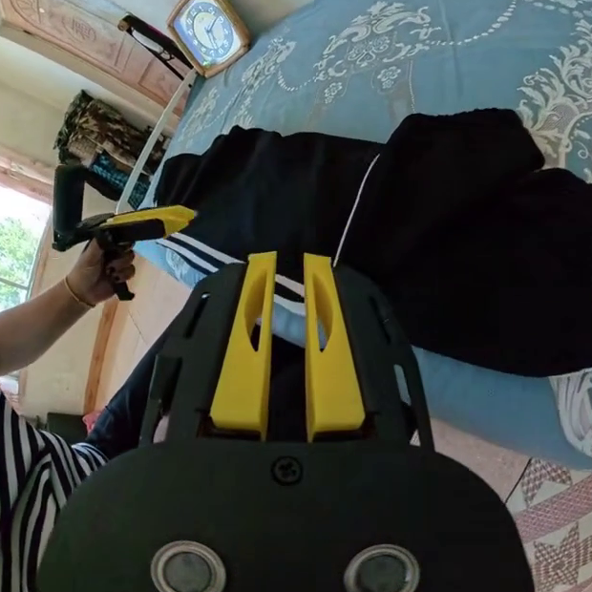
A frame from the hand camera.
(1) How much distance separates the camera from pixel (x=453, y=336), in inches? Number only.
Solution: 7.7
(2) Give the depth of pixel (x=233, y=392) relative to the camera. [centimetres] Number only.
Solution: 6.8
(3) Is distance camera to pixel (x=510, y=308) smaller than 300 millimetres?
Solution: Yes.
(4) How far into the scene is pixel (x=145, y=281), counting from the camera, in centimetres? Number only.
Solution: 251.2
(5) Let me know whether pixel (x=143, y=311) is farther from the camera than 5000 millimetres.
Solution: No.
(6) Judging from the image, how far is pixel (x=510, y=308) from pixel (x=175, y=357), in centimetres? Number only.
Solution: 21.8
